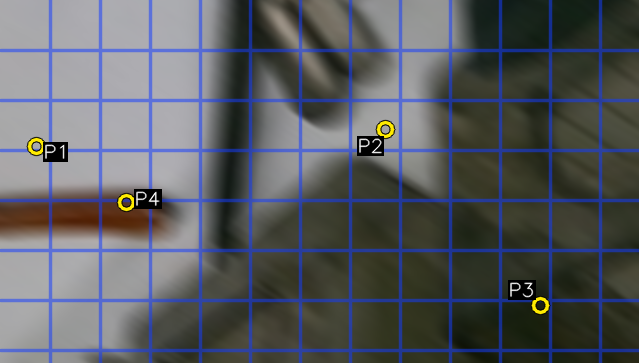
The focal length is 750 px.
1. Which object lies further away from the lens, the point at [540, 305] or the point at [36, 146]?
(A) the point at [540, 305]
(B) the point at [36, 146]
B
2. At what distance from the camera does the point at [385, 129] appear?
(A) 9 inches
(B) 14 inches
A
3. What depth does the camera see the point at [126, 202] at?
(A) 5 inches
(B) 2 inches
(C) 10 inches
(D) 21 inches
C
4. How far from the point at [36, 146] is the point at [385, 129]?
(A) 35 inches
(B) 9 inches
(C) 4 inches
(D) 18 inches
C
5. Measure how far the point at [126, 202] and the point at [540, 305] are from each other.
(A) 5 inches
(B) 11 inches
A
